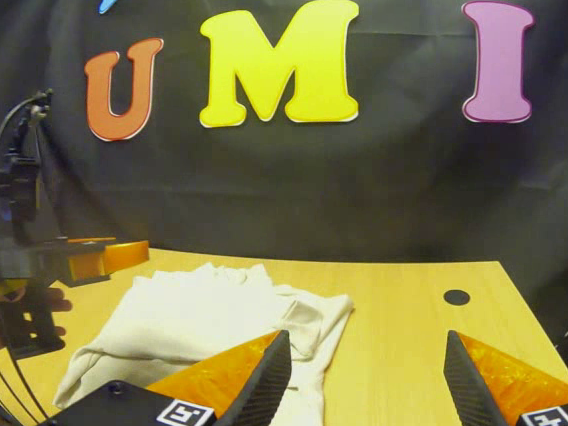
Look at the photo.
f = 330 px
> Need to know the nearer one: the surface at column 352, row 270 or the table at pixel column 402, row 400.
The table at pixel column 402, row 400 sits closer.
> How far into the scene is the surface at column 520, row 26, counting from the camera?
I'd estimate 41.5 centimeters.
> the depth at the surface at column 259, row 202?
Roughly 73.6 centimeters.
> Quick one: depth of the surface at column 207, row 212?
The camera is 79.1 centimeters from the surface at column 207, row 212.
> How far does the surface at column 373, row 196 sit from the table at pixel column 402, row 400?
approx 45.6 centimeters
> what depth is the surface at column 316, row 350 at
Close to 45.9 centimeters.
